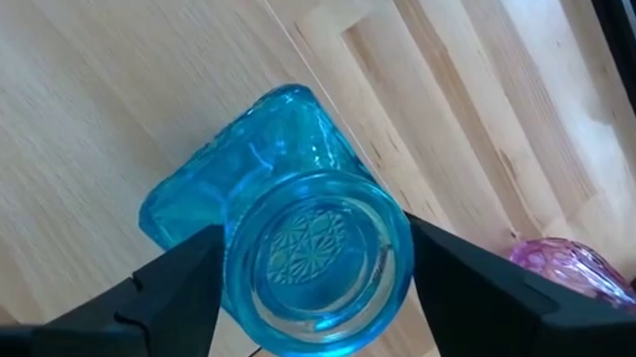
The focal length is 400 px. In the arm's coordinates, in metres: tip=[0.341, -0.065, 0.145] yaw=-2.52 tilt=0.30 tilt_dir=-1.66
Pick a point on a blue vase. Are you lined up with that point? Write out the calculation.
Blue vase: pixel (337, 243)
Where the gripper would land: (318, 240)
Offset right in the image ≈ 0.004 m
Offset up in the image ≈ -0.001 m
Image right, in the arm's axes = (cos(yaw), sin(yaw)) = (cos(-2.52), sin(-2.52)) = (-0.813, -0.582)
Image up, in the arm's axes = (-sin(yaw), cos(yaw)) = (0.582, -0.813)
Move = offset right × image right + offset up × image up = 0.004 × (-0.813, -0.582) + (-0.001) × (0.582, -0.813) = (-0.004, -0.002) m
Goal = tip + move = (0.341, -0.065) + (-0.004, -0.002) = (0.337, -0.067) m
Distance to move = √((-0.004)² + (-0.002)²) = 0.004 m
Lined up (within 0.02 m)? 0.004 < 0.02, so yes
